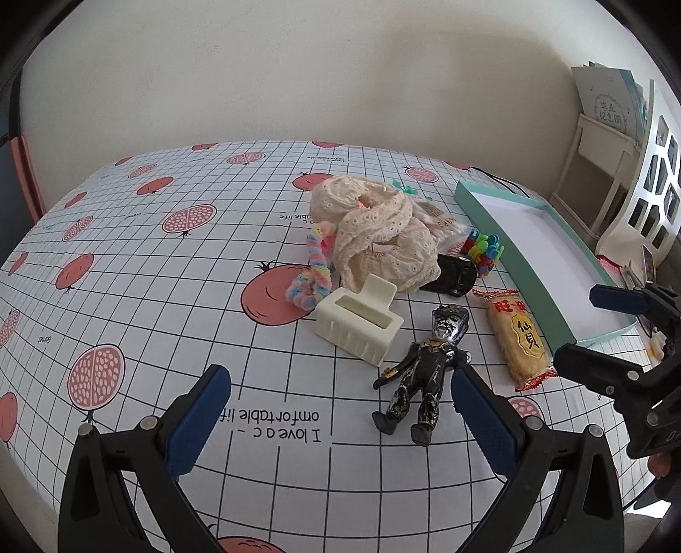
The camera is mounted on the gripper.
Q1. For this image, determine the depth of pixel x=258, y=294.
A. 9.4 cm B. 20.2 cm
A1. B.

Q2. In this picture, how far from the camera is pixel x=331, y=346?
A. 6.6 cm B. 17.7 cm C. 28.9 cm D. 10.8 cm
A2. B.

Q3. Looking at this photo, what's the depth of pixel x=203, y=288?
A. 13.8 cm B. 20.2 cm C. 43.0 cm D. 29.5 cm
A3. B.

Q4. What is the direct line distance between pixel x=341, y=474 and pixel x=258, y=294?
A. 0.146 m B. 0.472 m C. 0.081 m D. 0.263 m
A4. A.

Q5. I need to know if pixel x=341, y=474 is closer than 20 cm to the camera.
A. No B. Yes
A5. B.

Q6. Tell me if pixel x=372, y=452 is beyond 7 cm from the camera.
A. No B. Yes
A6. B.

